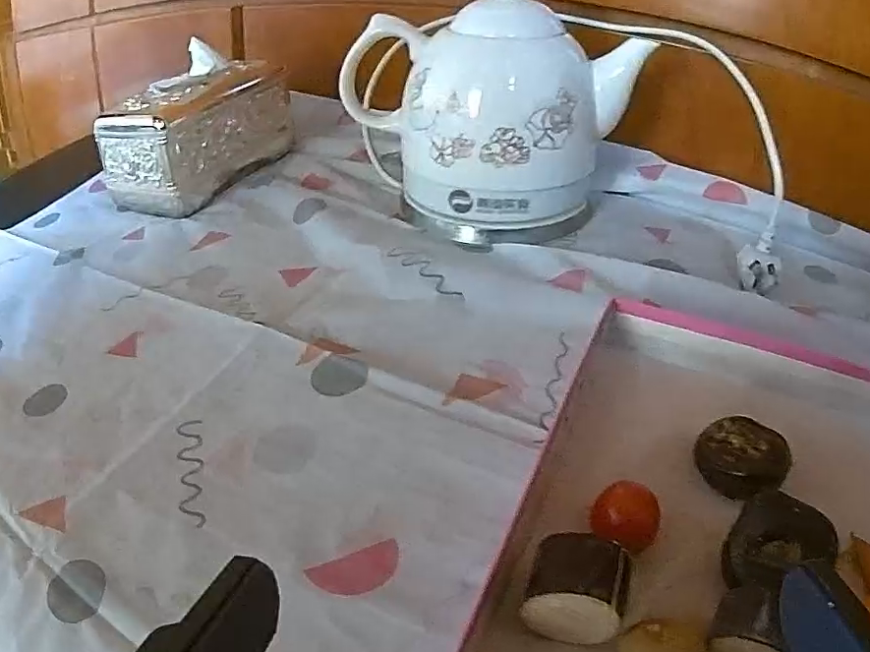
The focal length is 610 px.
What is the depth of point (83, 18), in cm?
64.8
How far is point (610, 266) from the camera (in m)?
0.383
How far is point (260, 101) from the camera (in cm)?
47.2
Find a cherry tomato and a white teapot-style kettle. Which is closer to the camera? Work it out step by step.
Cherry tomato: at (622, 511), depth ≈ 21.7 cm
White teapot-style kettle: at (502, 116), depth ≈ 36.5 cm
Comparison: 21.7 < 36.5
Answer: cherry tomato
